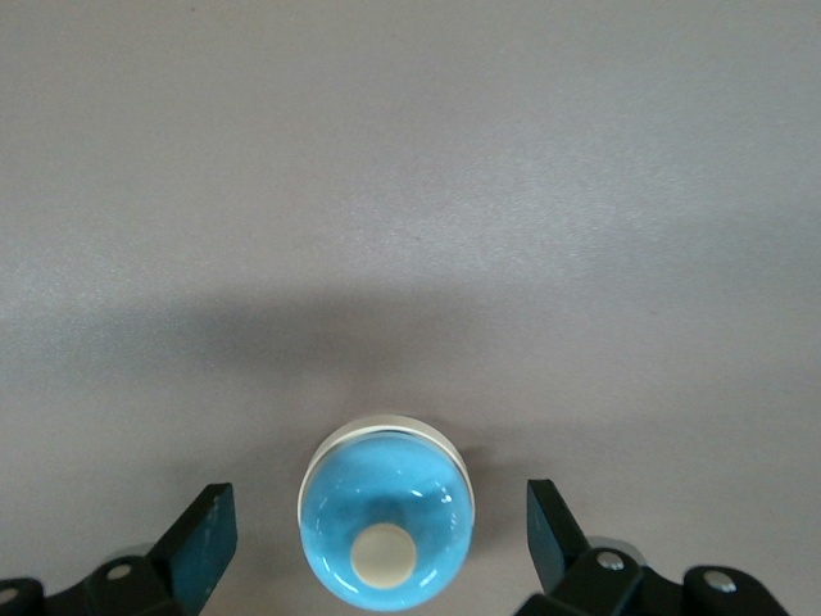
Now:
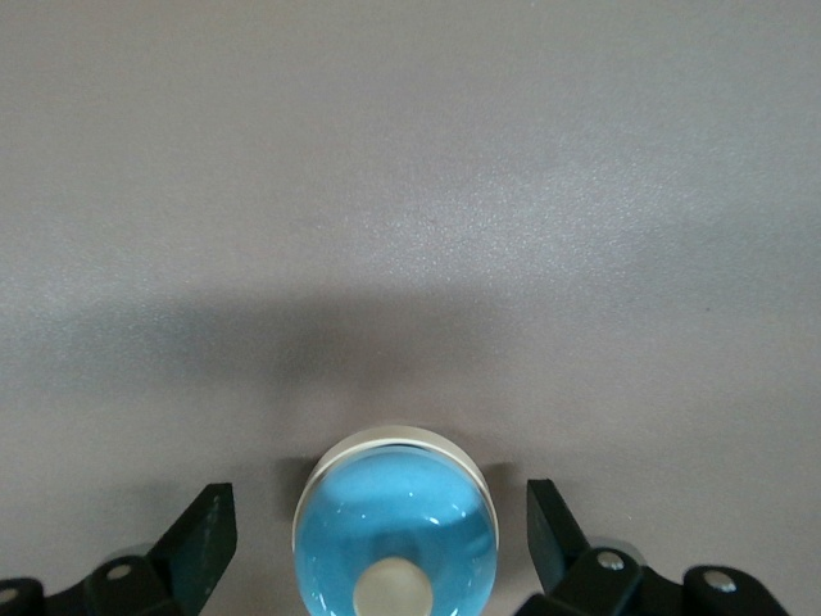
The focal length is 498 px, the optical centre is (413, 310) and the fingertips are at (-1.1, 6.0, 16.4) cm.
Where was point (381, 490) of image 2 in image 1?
[373, 469]
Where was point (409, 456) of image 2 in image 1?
[397, 440]
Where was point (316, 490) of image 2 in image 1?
[316, 472]
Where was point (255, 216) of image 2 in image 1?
[262, 234]
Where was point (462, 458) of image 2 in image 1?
[443, 442]
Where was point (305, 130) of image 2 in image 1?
[304, 158]
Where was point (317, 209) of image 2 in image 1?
[317, 228]
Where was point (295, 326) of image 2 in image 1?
[298, 330]
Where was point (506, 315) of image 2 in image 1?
[480, 319]
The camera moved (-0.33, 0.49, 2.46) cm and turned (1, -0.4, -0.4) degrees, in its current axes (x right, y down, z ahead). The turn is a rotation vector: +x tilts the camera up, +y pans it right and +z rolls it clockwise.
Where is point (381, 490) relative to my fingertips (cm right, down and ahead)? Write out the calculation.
In image 1: (373, 469)
Lens distortion: small
With the camera's turn undone = (373, 469) rotated by (-1, 0.4, 0.4) degrees = (375, 478)
Shift in y = 478 - 490 = -12 px
Pixels from centre = 478 - 310 = 168 px
Depth = (focal length × move down - pixels from centre × move ahead) / shift = (498 × 0.49 - 168 × 2.46) / (-12) = (244.02 - 413.28) / (-12) = -169.26 / (-12) = 14.1 cm
Right of the camera = (x - centre x) × depth / focal length = (381 - 413) × 14.1 / 498 = -0.9 cm
Down from the camera = (y - centre y) × depth / focal length = (490 - 310) × 14.1 / 498 = 5.1 cm
From the fingertips = (right, down, depth) - fingertips = (-0.9, 5.1, 14.1) - (-1.1, 6.0, 16.4) = (0.2, -0.9, -2.3) cm
Is that point where the fingertips would close? maybe
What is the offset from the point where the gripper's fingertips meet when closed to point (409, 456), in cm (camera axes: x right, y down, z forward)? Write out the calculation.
In image 1: (397, 440)
Lens distortion: small, but the point shifts too little to triangulate reliably
Estimated depth ≈ 14.4 cm
Right of the camera = (x - centre x) × depth / focal length = (409 - 413) × 14.4 / 498 = -0.1 cm
Down from the camera = (y - centre y) × depth / focal length = (456 - 310) × 14.4 / 498 = 4.2 cm
From the fingertips = (right, down, depth) - fingertips = (-0.1, 4.2, 14.4) - (-1.1, 6.0, 16.4) = (1.0, -1.8, -2.0) cm
Is that point where the fingertips would close? no
